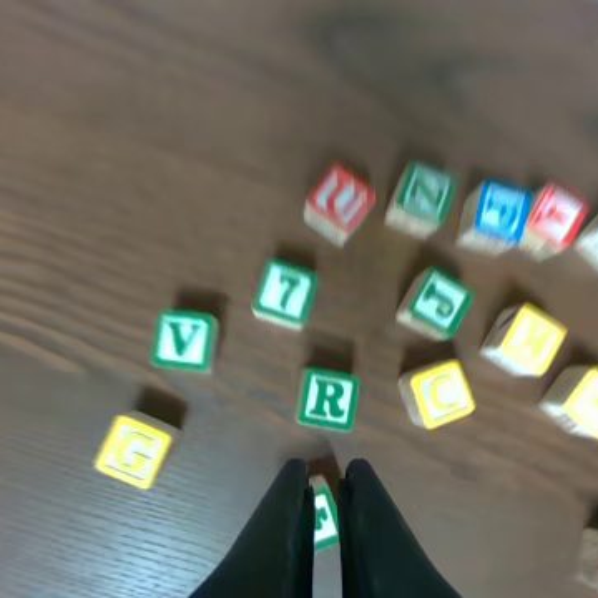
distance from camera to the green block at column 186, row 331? 288 mm
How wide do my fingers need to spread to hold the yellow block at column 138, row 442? 31 mm
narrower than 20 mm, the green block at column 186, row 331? nope
